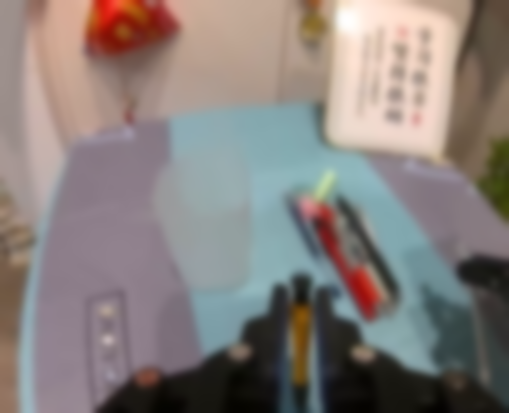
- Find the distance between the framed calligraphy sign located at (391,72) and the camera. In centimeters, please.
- 35.7 cm.
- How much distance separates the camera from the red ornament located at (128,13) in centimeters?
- 38.6 cm.
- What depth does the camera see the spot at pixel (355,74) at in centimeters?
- 36.5 cm.
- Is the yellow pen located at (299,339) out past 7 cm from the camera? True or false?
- True.
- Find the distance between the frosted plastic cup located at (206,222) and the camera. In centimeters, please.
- 18.4 cm.
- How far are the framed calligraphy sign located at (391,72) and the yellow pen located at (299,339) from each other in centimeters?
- 38.1 cm.
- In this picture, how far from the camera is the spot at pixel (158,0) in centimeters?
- 43.7 cm.
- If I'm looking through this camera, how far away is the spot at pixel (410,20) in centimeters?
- 32.6 cm.
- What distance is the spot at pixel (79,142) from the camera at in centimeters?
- 42.9 cm.
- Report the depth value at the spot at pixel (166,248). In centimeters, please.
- 28.4 cm.
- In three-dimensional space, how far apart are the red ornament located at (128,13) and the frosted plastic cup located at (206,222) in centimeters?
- 42.6 cm.
